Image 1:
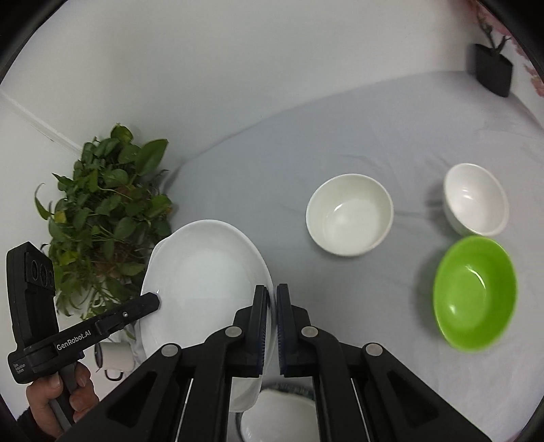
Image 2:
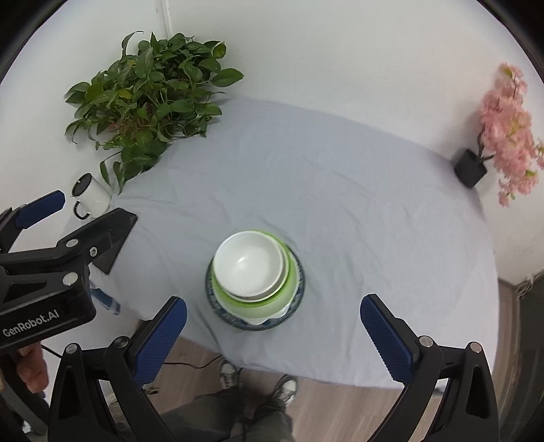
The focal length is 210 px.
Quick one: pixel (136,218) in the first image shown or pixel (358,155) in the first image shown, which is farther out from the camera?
pixel (136,218) in the first image shown
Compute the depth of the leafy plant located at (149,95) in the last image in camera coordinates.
49.5 centimetres
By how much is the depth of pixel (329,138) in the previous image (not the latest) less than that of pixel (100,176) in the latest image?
18.0 centimetres
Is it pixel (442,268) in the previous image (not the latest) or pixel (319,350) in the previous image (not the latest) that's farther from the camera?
pixel (442,268) in the previous image (not the latest)
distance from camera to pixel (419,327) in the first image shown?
20.9 centimetres
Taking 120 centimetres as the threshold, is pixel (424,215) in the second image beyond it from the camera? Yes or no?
no
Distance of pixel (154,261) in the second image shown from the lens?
45.3 centimetres
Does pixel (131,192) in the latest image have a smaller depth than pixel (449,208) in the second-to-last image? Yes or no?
no
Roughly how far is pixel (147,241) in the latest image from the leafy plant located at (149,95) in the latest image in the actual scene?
49.1 centimetres
